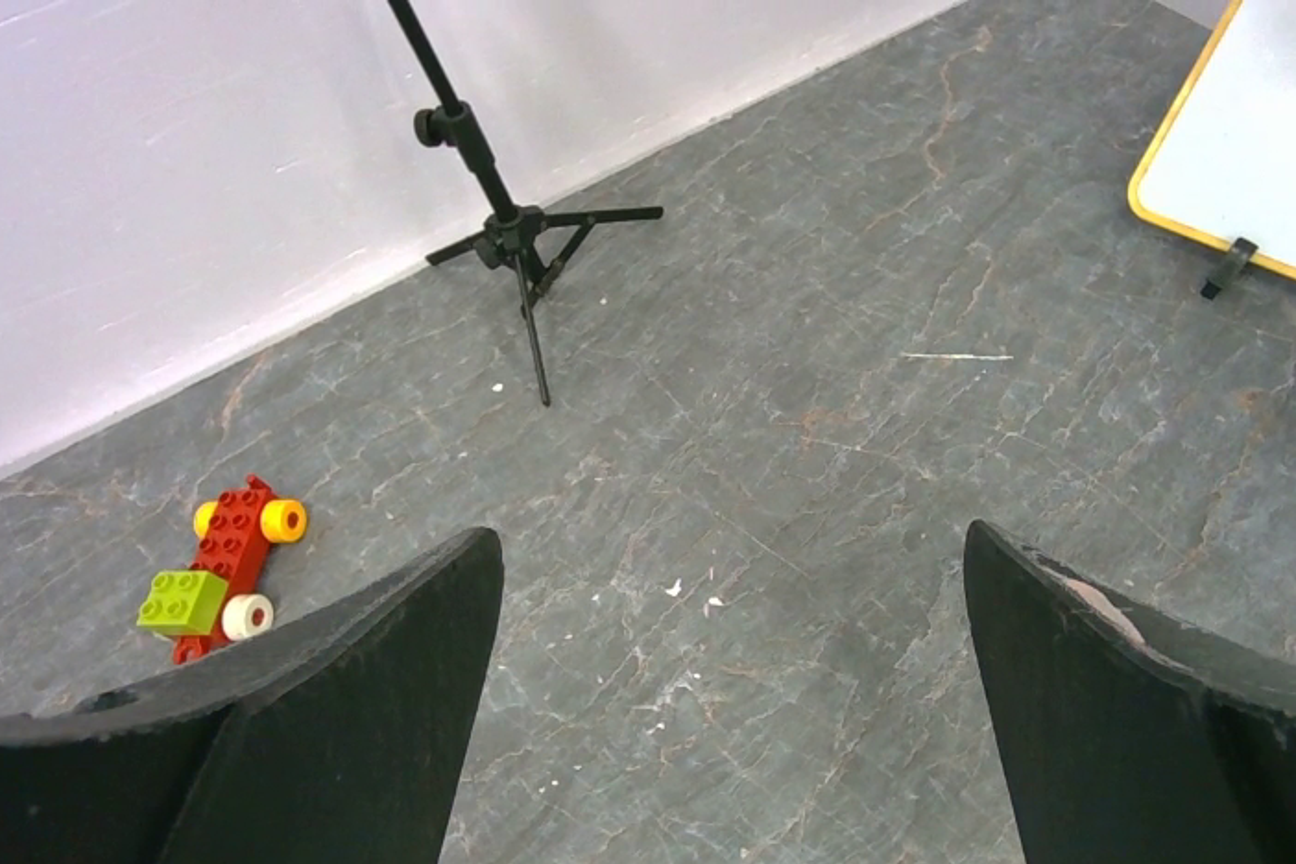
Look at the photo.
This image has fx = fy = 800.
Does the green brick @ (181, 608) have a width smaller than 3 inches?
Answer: Yes.
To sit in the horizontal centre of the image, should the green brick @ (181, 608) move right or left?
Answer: right
